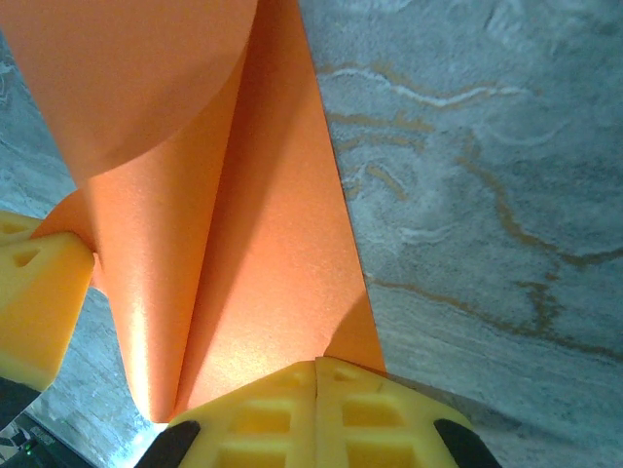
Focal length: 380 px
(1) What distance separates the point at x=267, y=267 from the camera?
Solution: About 8.7 centimeters.
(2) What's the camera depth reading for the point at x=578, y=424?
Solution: I'd estimate 6.2 centimeters.
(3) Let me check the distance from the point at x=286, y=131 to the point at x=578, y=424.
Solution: Looks like 7.1 centimeters.
